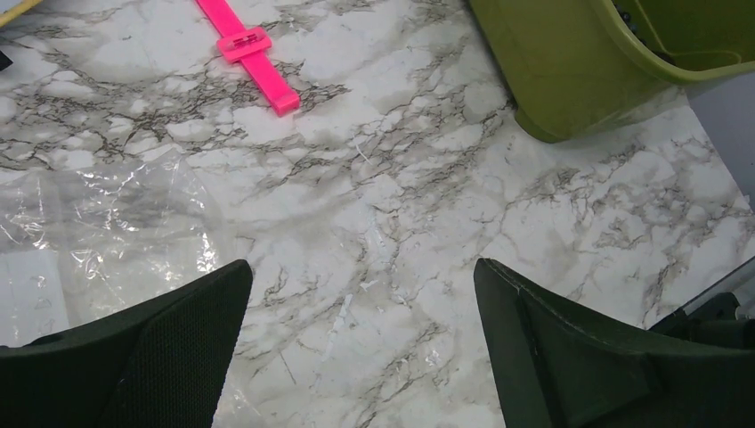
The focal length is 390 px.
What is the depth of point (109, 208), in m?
0.312
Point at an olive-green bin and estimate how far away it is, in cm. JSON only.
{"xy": [583, 71], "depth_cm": 37.4}
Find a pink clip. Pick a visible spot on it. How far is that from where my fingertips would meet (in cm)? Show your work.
Where the fingertips would meet: pixel (362, 267), depth ≈ 14.9 cm
Pink clip: pixel (242, 45), depth ≈ 37.6 cm
Forward = object depth - fingertip depth = 37.6 - 14.9 = 22.7 cm
Right of the fingertips ≈ -12.9 cm
Down from the fingertips ≈ -18.9 cm
Straight-line distance = √(forward² + right² + down²) = √(22.7² + (-12.9)² + (-18.9)²) = 32.2 cm
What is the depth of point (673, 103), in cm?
48.7
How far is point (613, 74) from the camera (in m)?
0.355
